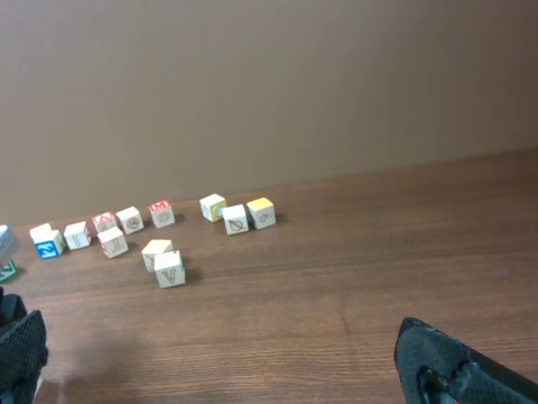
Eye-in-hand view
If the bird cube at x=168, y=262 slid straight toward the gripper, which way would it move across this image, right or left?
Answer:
Right.
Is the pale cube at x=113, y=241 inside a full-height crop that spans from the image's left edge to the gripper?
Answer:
Yes.
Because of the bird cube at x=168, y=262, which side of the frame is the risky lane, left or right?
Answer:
Left.
